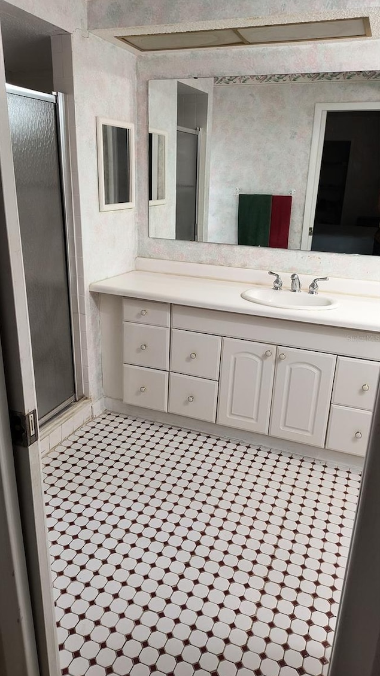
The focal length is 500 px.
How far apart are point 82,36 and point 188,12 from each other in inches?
22.9

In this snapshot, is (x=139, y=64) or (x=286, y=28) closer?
(x=286, y=28)

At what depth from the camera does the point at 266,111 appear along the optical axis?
2.75 meters

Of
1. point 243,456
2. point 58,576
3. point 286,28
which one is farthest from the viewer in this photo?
point 243,456

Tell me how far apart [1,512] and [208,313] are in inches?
69.6

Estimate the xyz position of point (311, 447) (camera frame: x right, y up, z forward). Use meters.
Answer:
(0.67, -0.60, 2.74)

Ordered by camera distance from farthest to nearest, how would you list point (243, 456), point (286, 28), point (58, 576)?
point (243, 456) → point (286, 28) → point (58, 576)

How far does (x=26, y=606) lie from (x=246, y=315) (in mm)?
1752

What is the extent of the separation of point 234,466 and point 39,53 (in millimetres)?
2543

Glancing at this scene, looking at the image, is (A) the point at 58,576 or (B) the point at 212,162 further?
(B) the point at 212,162

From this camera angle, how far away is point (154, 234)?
3.20 m

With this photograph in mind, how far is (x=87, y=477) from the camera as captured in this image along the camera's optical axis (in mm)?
2513

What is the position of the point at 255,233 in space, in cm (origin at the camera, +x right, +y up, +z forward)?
(39, 61, 292)

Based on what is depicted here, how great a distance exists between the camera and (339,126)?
2.63 meters

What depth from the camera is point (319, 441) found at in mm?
2639

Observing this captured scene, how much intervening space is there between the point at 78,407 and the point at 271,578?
4.91 feet

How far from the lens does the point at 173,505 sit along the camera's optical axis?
233 cm

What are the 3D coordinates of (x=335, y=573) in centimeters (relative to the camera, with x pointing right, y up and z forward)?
(57, -93, 197)

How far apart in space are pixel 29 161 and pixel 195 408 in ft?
5.11

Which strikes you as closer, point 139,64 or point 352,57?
point 352,57

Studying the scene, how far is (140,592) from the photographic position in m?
1.85

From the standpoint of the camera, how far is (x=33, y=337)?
255cm

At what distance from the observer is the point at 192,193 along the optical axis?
3.01 meters
